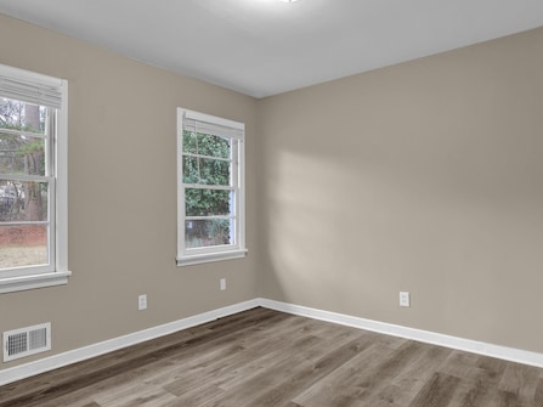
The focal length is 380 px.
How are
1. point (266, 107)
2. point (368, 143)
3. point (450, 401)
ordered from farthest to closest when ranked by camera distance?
point (266, 107) → point (368, 143) → point (450, 401)

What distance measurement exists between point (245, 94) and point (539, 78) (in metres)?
2.83

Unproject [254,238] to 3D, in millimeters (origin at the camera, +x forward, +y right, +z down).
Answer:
(4728, -226, 448)

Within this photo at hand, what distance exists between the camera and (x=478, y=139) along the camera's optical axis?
10.9 feet

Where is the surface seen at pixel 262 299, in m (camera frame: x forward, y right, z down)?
(4.71, -0.12, 1.21)

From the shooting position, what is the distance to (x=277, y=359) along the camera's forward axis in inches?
120

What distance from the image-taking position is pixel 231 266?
4.35 m

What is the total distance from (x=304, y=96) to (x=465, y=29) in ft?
5.66

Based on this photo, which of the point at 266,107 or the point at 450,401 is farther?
the point at 266,107

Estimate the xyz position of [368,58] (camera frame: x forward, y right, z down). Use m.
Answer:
(3.63, 0.88, -1.33)

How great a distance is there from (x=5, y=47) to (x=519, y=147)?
3.91 metres

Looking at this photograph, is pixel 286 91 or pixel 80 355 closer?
pixel 80 355

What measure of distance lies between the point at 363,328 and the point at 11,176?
11.2ft

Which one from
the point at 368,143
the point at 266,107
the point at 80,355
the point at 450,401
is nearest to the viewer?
the point at 450,401

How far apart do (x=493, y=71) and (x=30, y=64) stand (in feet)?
11.8

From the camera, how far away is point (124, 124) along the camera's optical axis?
10.8 ft

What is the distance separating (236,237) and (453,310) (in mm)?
2375

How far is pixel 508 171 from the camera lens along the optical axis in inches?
126

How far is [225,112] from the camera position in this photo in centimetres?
435

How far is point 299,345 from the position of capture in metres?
3.36

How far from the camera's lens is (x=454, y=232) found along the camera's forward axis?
11.3ft

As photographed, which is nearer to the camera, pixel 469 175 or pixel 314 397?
pixel 314 397

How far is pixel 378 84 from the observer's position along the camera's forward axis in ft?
12.7
